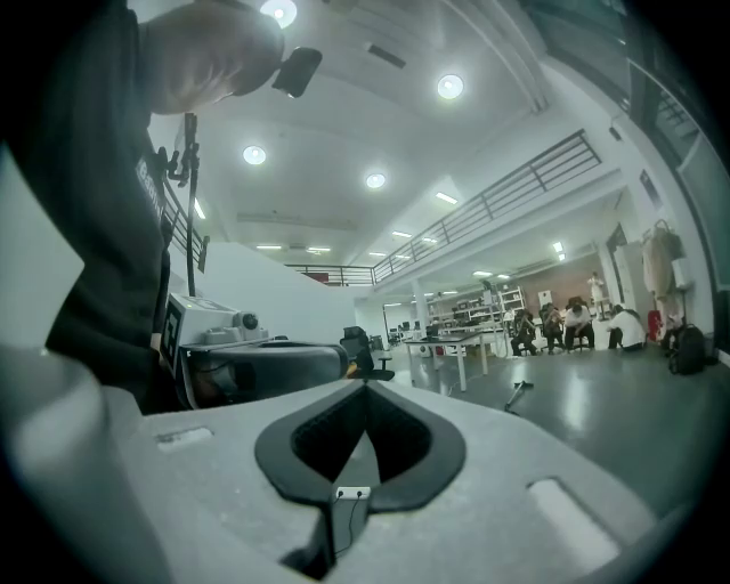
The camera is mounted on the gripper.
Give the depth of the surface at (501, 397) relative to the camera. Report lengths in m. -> About 1.51 meters.
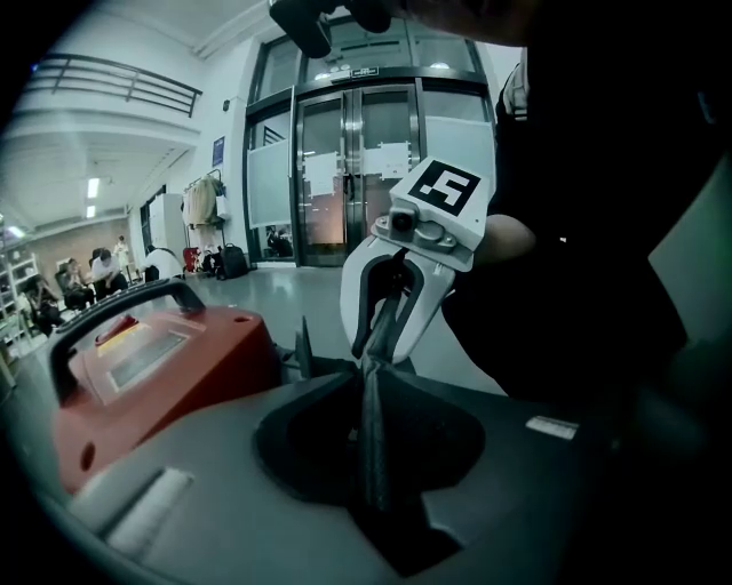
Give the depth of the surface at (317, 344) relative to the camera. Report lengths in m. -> About 0.83 meters.
